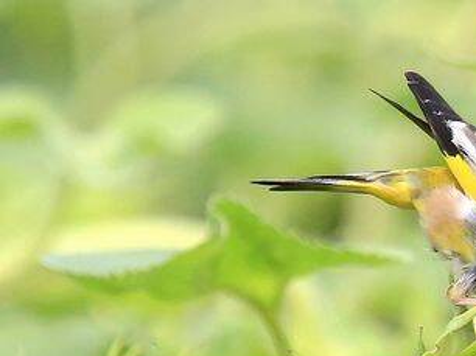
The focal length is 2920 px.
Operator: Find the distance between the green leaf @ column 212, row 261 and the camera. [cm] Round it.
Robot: 100 cm
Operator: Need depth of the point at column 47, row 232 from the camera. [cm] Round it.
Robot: 133 cm
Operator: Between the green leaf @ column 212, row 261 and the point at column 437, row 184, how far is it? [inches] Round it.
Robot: 5 in
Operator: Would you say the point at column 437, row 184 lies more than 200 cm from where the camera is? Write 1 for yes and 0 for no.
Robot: 0
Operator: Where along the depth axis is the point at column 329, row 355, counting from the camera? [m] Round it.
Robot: 1.23 m
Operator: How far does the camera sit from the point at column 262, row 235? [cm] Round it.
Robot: 98 cm
